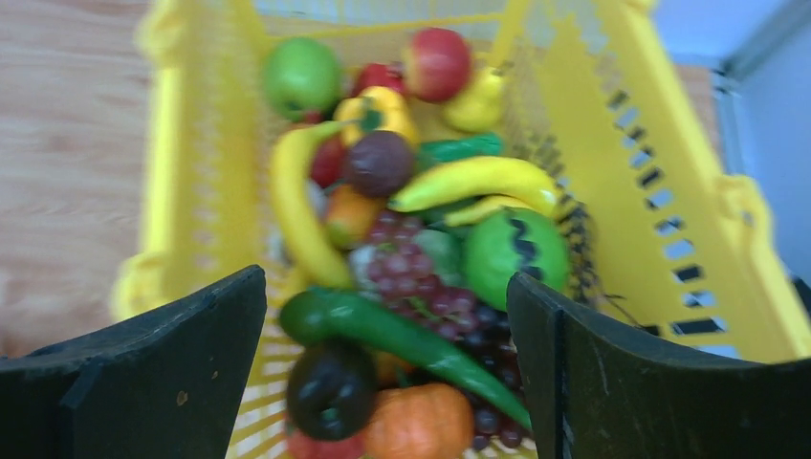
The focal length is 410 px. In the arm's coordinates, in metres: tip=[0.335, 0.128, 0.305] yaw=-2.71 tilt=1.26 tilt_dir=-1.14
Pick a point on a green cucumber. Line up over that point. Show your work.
Green cucumber: at (402, 337)
Spot straight below the gripper: (392, 334)
Gap right in the picture: about 0.007 m
Gap up in the picture: about -0.002 m
Picture right, in the arm's axes = (cos(yaw), sin(yaw)) = (cos(-2.71), sin(-2.71)) = (-0.908, -0.418)
Picture up, in the arm's axes = (-sin(yaw), cos(yaw)) = (0.418, -0.908)
Move = gap right * picture right + gap up * picture up = 0.007 * (-0.908, -0.418) + (-0.002) * (0.418, -0.908) = (-0.007, -0.001) m
Goal = tip + move = (0.335, 0.128) + (-0.007, -0.001) = (0.328, 0.127) m
Distance to move = sqrt((-0.007)^2 + (-0.001)^2) = 0.007 m
Lined up before moving (within 0.02 m)? 0.007 < 0.02, so yes
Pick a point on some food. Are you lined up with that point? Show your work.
Food: at (422, 191)
Spot straight below the gripper: (392, 334)
Gap right in the picture: about 0.023 m
Gap up in the picture: about 0.112 m
Picture right, in the arm's axes = (cos(yaw), sin(yaw)) = (cos(-2.71), sin(-2.71)) = (-0.908, -0.418)
Picture up, in the arm's axes = (-sin(yaw), cos(yaw)) = (0.418, -0.908)
Move = gap right * picture right + gap up * picture up = 0.023 * (-0.908, -0.418) + 0.112 * (0.418, -0.908) = (0.026, -0.111) m
Goal = tip + move = (0.335, 0.128) + (0.026, -0.111) = (0.361, 0.017) m
Distance to move = sqrt(0.026^2 + (-0.111)^2) = 0.114 m
Lined up (within 0.02 m)? 0.114 >= 0.02, so no
